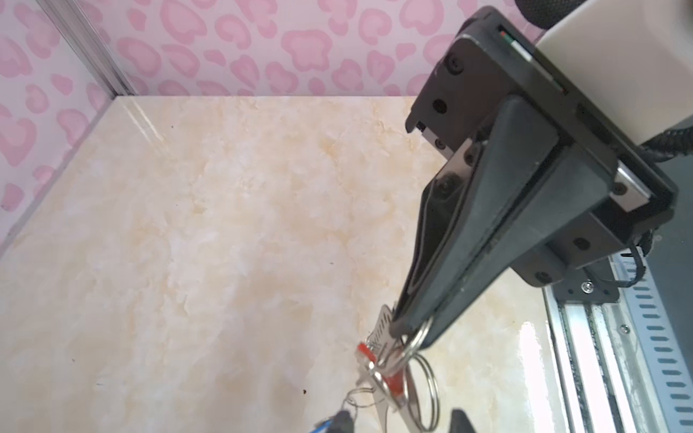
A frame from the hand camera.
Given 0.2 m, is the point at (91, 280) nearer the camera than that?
no
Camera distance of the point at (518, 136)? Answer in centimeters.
11.0 cm
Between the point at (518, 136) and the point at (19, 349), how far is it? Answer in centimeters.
57.8 cm
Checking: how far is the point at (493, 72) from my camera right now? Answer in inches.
4.7 in
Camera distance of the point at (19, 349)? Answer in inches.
18.4 in
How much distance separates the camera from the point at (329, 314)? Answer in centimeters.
42.8 cm
